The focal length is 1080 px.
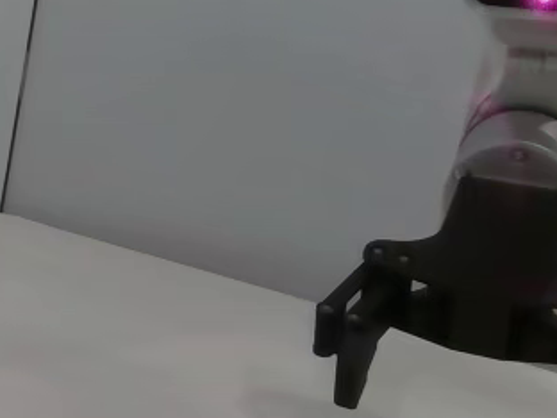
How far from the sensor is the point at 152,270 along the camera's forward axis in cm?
91.8

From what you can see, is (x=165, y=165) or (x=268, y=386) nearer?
(x=268, y=386)

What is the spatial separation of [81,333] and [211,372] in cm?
9.3

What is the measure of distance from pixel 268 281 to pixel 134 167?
0.160 metres

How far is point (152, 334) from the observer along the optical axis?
755mm

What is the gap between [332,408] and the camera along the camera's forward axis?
0.697 meters

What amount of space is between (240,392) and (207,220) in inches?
12.50

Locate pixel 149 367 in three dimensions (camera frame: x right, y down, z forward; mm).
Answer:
(-83, 101, 695)

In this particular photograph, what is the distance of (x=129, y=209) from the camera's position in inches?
39.08

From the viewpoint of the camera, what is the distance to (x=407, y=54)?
95.3cm

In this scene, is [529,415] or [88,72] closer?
[529,415]

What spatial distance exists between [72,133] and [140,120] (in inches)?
2.62

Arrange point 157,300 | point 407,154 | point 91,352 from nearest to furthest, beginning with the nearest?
1. point 91,352
2. point 157,300
3. point 407,154

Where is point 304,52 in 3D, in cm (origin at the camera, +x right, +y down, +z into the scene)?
(2.3, -13.8, 95.8)

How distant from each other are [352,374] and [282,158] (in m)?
0.542

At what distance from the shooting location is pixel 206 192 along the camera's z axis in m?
0.983

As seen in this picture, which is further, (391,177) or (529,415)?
(391,177)

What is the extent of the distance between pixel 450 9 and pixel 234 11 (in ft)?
0.606

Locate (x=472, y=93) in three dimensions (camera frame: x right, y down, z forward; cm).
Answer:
(16.5, -9.9, 95.5)

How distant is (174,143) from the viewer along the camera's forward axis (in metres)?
0.981

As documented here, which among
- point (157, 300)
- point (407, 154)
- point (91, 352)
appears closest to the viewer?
point (91, 352)

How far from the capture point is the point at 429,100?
959 millimetres

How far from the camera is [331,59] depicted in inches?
37.70
